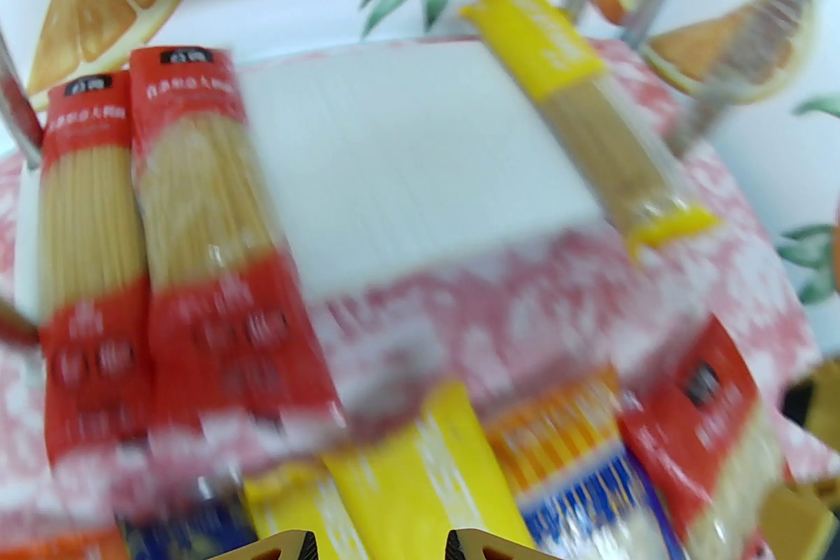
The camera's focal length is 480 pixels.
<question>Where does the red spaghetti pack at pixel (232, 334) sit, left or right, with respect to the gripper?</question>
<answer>Left, that's it.</answer>
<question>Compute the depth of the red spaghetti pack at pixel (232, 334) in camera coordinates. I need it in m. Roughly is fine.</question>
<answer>I'd estimate 0.21 m.</answer>
